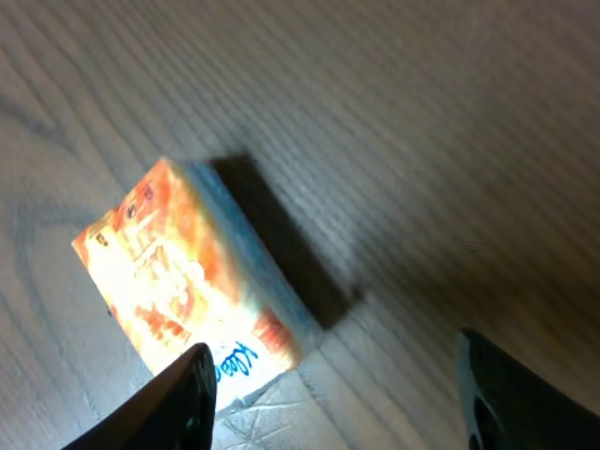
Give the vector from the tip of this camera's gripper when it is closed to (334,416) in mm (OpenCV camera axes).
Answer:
(7, 32, 46)

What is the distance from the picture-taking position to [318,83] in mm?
134

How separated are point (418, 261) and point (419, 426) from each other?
0.055 metres

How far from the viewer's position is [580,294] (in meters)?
0.113

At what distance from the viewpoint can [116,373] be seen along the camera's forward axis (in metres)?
0.170

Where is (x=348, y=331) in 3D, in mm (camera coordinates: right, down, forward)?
(16, 36, 137)

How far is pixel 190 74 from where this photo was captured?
0.487 ft

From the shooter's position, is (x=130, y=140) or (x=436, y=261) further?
(x=130, y=140)

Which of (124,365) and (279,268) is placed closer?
(279,268)

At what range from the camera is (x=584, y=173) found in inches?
4.36

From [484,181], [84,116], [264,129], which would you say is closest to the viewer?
[484,181]

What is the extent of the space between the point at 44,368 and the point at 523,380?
0.630ft

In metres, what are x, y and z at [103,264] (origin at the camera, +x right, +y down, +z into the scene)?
(-0.063, 0.013, 0.134)

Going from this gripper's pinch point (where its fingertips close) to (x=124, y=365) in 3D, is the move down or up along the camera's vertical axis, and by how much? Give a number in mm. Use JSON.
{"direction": "down", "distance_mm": 23}

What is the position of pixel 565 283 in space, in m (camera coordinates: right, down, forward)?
(0.078, 0.017, 0.115)

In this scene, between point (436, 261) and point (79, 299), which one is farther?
point (79, 299)

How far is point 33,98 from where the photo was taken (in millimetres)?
173

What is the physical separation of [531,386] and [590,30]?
101mm

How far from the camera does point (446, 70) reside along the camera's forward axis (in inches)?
4.75

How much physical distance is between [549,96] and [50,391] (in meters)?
0.223

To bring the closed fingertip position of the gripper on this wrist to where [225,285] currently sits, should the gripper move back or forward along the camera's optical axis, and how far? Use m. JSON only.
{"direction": "forward", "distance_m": 0.023}

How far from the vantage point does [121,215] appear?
0.422 ft

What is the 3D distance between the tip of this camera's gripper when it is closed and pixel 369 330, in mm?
44

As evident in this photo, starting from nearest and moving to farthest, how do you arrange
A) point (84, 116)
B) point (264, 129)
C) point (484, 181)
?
point (484, 181)
point (264, 129)
point (84, 116)

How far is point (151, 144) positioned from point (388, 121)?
0.089 meters

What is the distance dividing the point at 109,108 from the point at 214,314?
96mm

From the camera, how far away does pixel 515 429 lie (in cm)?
6.0
